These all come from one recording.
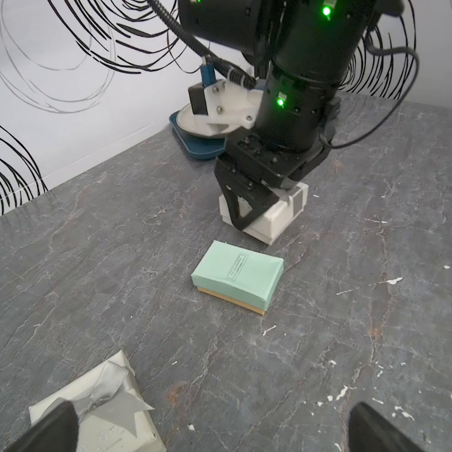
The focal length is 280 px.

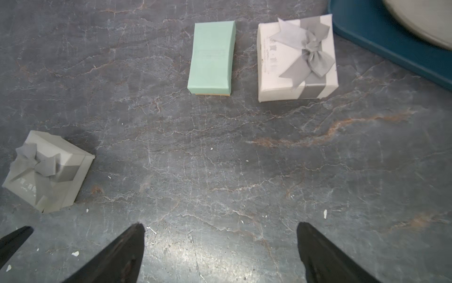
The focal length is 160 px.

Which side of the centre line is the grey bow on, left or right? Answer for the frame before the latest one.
Left.
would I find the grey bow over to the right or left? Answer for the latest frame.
Right.
